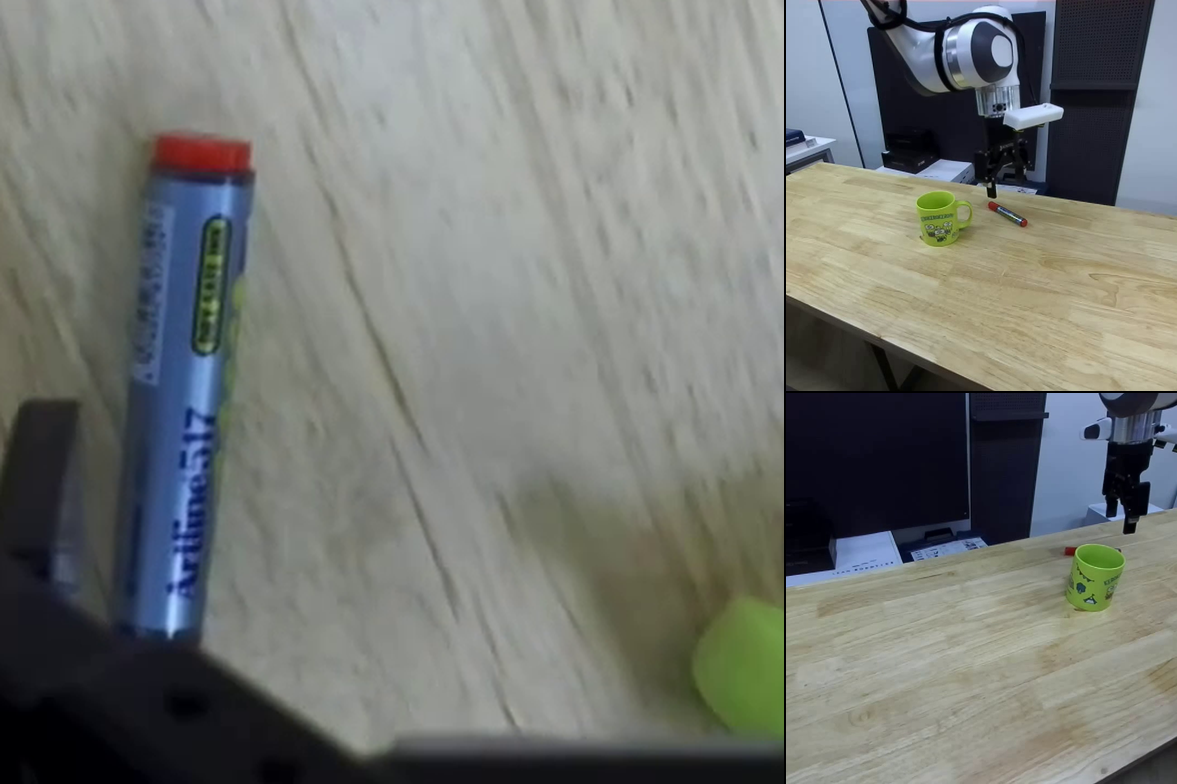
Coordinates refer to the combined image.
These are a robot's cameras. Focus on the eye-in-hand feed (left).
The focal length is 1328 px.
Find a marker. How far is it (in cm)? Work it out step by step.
Position in the image: (181, 402)
Opposite edges: (132, 382), (225, 392)
Size in pixels = √((225 − 132)² + (392 − 382)²) = 94 px
True size ≈ 1.7 cm
Distance = focal length × true size / size in pixels = 1328 × 1.7 / 94 = 24.0 cm
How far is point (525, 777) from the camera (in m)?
0.094
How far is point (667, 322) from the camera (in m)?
0.255
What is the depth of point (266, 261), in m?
0.247
